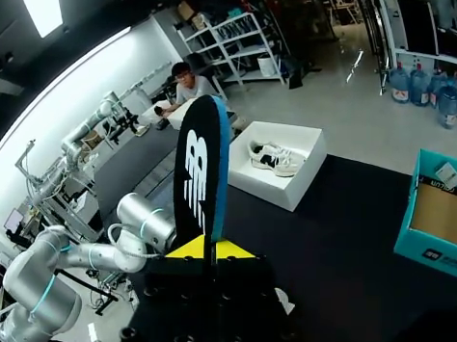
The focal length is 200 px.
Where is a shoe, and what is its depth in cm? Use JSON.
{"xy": [272, 156], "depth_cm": 82.4}
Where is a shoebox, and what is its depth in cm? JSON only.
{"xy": [283, 192], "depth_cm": 60.5}
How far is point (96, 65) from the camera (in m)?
3.627
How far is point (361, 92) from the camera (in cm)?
210.1
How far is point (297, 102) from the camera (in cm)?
266.6
